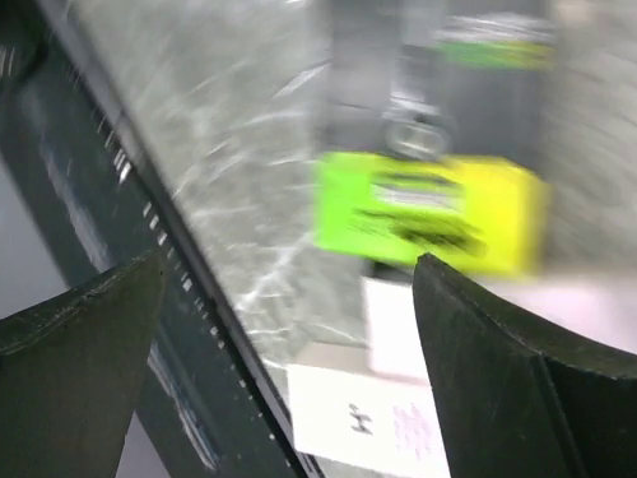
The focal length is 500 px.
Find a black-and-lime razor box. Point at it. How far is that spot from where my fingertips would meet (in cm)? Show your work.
Where the fingertips would meet: pixel (284, 263), depth ~ 14.9 cm
Black-and-lime razor box: pixel (429, 165), depth ~ 21.7 cm
Forward = object depth - fingertip depth = 21.7 - 14.9 = 6.8 cm
Right of the fingertips ~ 6.0 cm
Down from the fingertips ~ -3.4 cm
Total distance = sqrt(forward**2 + right**2 + down**2) = sqrt(6.8**2 + 6.0**2 + (-3.4)**2) = 9.7 cm
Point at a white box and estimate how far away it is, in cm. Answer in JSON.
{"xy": [365, 420], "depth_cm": 27.4}
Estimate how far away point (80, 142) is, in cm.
38.7
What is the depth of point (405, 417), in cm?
26.2
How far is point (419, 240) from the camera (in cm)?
22.4
